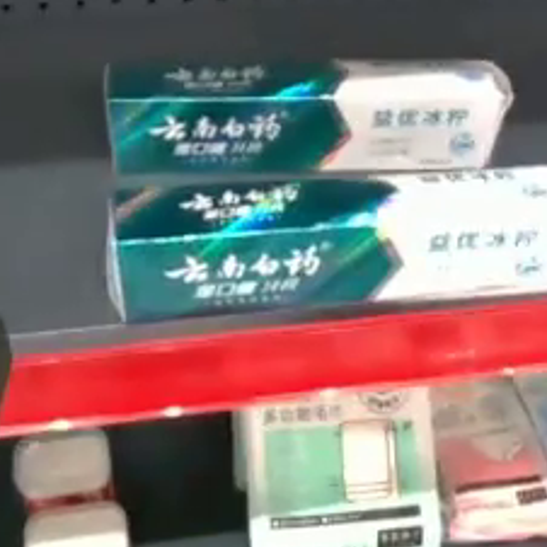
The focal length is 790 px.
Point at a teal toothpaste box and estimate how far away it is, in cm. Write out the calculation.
Position in the image: (327, 117)
Endpoints: (110, 121), (504, 113)
Size in the image = sqrt((504 - 110)^2 + (121 - 113)^2) = 394 px
Actual size ≈ 21.5 cm
Distance = focal length * actual size / size in the image = 790 * 21.5 / 394 = 43.1 cm
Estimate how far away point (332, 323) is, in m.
0.376
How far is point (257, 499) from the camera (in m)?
0.687
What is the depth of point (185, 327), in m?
0.368
